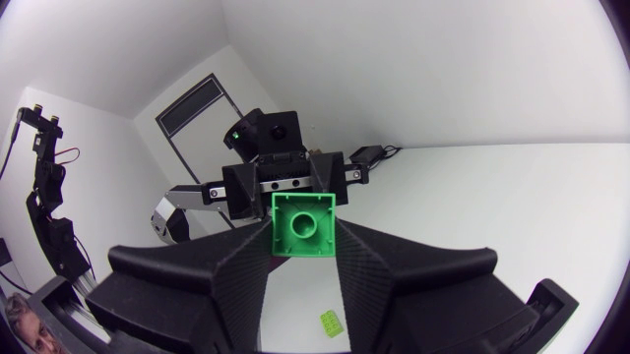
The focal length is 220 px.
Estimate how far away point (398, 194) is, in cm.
71.4
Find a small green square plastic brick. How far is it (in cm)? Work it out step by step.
Pixel: (302, 215)
Edge pixels: (303, 193), (303, 256)
Span in pixels = 256 − 193 = 63 px
Physical span ≈ 3.2 cm
Distance = focal length × physical span ÷ span in pixels = 220 × 3.2 ÷ 63 = 11.2 cm
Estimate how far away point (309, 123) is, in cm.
213.4
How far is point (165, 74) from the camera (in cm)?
229.5
